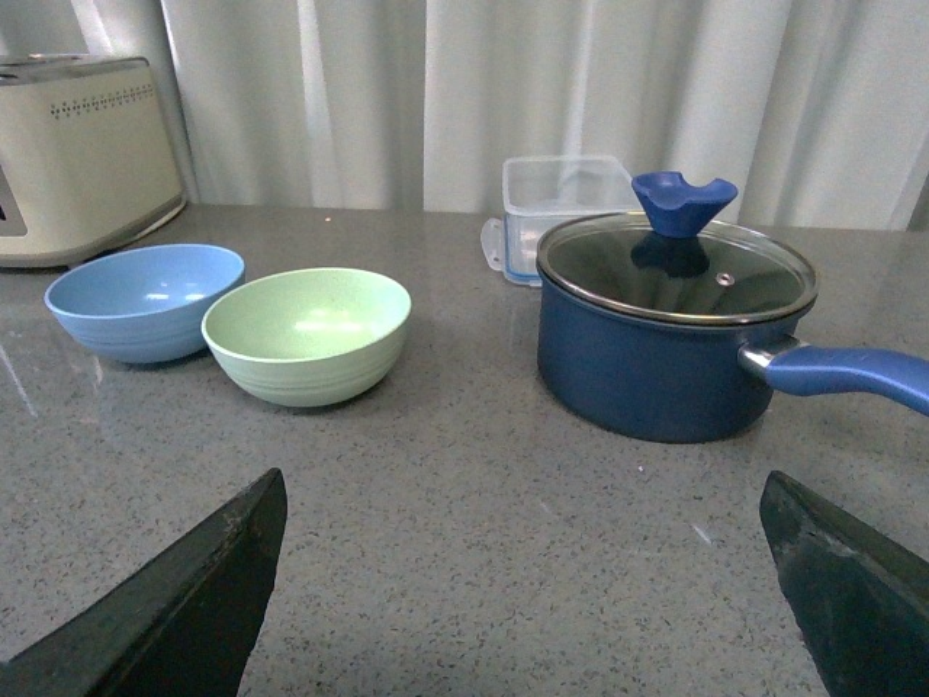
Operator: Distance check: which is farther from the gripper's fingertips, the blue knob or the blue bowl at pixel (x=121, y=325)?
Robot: blue bowl
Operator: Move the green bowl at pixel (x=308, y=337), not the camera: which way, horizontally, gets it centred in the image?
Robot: right
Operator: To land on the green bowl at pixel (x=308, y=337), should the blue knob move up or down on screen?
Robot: down
